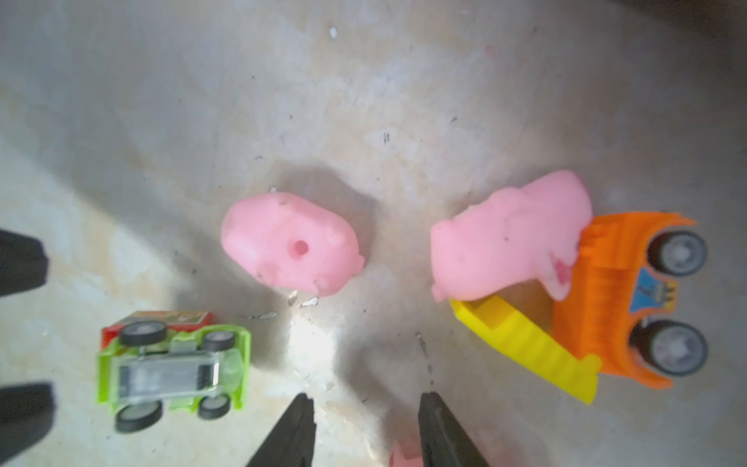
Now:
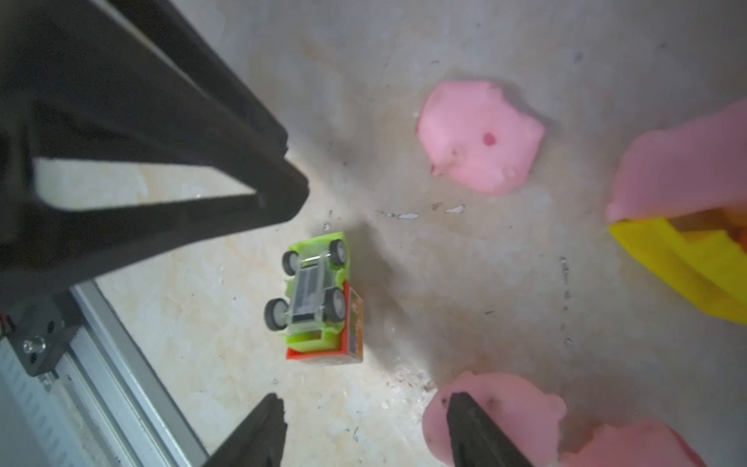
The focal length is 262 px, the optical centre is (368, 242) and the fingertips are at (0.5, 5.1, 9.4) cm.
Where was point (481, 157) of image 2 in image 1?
[292, 271]
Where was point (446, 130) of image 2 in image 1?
[250, 252]
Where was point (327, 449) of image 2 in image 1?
out of view
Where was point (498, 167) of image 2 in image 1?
[311, 280]
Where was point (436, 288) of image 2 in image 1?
[310, 386]
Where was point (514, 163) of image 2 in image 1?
[326, 271]
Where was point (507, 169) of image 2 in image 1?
[318, 281]
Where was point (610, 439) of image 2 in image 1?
out of view
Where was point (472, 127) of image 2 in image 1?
[275, 244]
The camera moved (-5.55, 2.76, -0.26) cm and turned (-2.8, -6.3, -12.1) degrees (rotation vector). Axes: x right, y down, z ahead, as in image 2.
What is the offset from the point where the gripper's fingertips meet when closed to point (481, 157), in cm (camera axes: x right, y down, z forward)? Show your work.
Match in image 1: (292, 271)
Lens distortion: small
Without the rotation = (292, 271) rotated by (2.8, 6.3, 12.1) degrees = (319, 245)
Parallax in x = 319 - 481 = -162 px
Pixels from centre = 319 - 368 = -49 px
Depth = (focal length · move right - pixels from centre · move ahead) / parallax = (262 · (-5.55) - (-49) · (-0.26)) / (-162) = (-1454.1 - 12.74) / (-162) = -1466.84 / (-162) = 9.1 cm
Right of the camera = (x - centre x) · depth / focal length = (481 - 368) · 9.1 / 262 = 3.9 cm
Down from the camera = (y - centre y) · depth / focal length = (157 - 242) · 9.1 / 262 = -3.0 cm
Offset = (right, down, depth) - fingertips = (3.9, -3.0, 9.1) - (0.5, 5.1, 9.4) = (3.4, -8.1, -0.3) cm
Between the fingers? no
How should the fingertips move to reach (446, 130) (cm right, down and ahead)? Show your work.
Match in image 1: (250, 252)
Lens distortion: small
Without the rotation = (250, 252) rotated by (2.8, 6.3, 12.1) degrees = (285, 218)
Parallax in x = 285 - 446 = -161 px
Pixels from centre = 285 - 368 = -83 px
Depth = (focal length · move right - pixels from centre · move ahead) / parallax = (262 · (-5.55) - (-83) · (-0.26)) / (-161) = (-1454.1 - 21.58) / (-161) = -1475.68 / (-161) = 9.2 cm
Right of the camera ≈ 2.7 cm
Down from the camera ≈ -3.6 cm
Offset = (right, down, depth) - fingertips = (2.7, -3.6, 9.2) - (0.5, 5.1, 9.4) = (2.2, -8.7, -0.2) cm
Between the fingers? no
